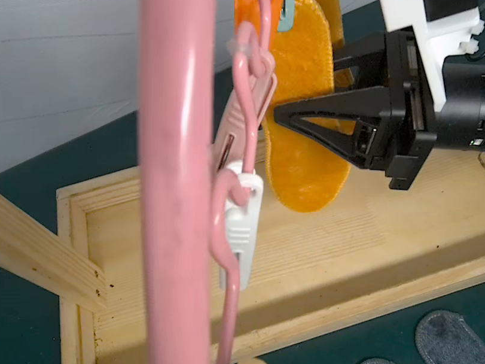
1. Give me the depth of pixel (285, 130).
27.5 centimetres from the camera.
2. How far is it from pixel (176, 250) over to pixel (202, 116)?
Somewhere around 2.0 centimetres.
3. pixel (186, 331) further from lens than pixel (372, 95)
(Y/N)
N
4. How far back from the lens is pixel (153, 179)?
About 6.1 centimetres.
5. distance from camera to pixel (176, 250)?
About 6.3 centimetres from the camera.
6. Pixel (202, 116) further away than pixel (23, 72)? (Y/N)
N
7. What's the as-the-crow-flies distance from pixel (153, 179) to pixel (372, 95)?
About 20.6 centimetres, straight-line.
